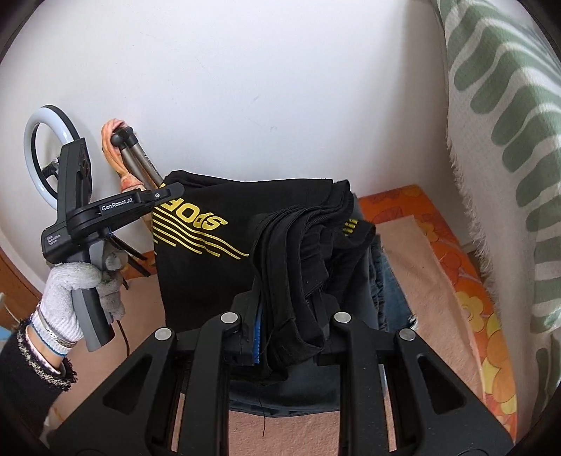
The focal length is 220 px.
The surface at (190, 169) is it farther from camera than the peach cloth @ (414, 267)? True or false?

true

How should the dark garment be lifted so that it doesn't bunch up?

By two spread-out edges or corners

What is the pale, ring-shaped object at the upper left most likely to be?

A ring light

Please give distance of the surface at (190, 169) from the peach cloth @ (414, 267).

That's roughly 405 mm.

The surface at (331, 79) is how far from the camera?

It's 266 mm away.

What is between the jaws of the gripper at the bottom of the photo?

Bunched black fabric

